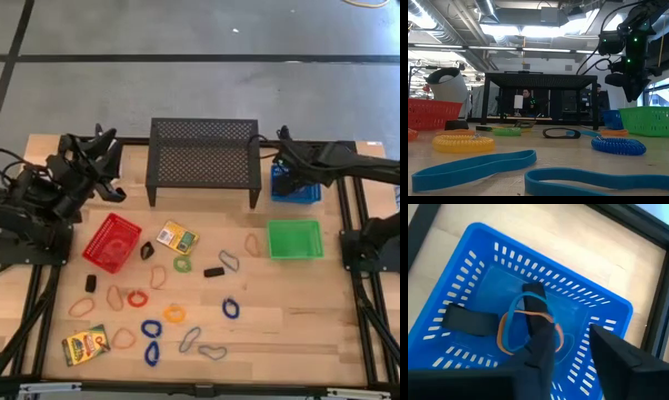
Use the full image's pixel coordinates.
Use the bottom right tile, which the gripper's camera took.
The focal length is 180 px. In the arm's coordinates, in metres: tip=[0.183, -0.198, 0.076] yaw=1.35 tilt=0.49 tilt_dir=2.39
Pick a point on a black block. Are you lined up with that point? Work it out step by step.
Black block: pixel (466, 320)
Going straight down, the gripper lands at: (546, 322)
Gap right in the picture ~ -0.072 m
Gap up in the picture ~ 0.005 m
Picture right, in the arm's axes = (cos(yaw), sin(yaw)) = (cos(1.35), sin(1.35)) = (0.219, 0.976)
Picture up, in the arm's axes = (-sin(yaw), cos(yaw)) = (-0.976, 0.219)
Move = gap right * picture right + gap up * picture up = -0.072 * (0.219, 0.976) + 0.005 * (-0.976, 0.219) = (-0.021, -0.069) m
Goal = tip + move = (0.183, -0.198) + (-0.021, -0.069) = (0.162, -0.267) m
Distance to move = sqrt((-0.021)**2 + (-0.069)**2) = 0.072 m
Lined up (within 0.02 m)? 0.072 >= 0.02, so no
